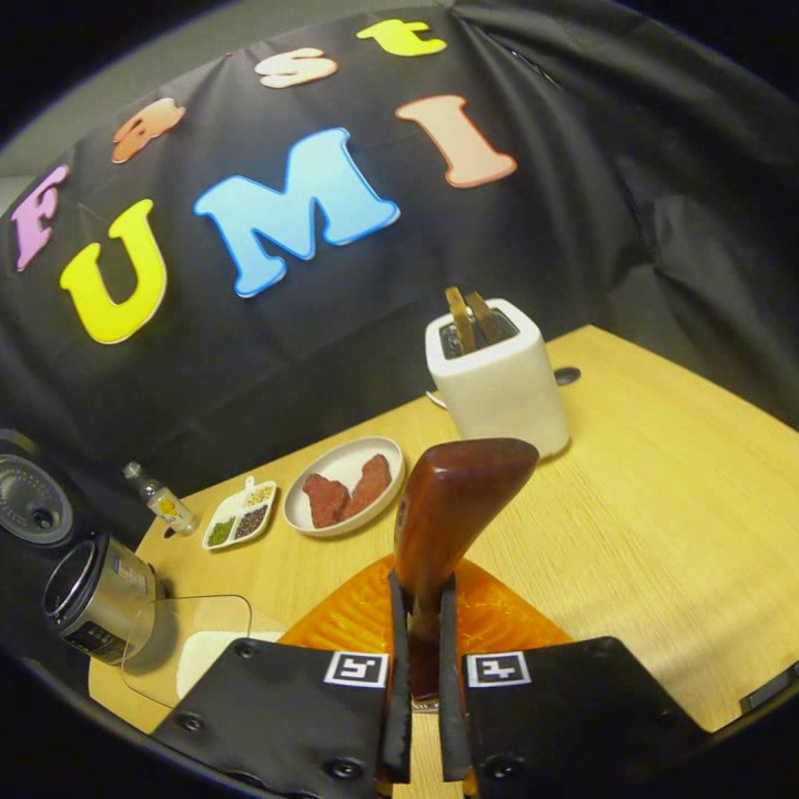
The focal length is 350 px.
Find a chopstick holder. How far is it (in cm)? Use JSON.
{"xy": [502, 382], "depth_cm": 32.8}
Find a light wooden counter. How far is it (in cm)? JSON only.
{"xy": [709, 501], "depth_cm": 23.1}
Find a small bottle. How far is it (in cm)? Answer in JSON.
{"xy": [160, 501], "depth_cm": 53.9}
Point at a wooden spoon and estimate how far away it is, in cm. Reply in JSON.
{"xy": [449, 511], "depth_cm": 7.7}
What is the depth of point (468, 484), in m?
0.07
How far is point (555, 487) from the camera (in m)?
0.34
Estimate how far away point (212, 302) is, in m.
0.62
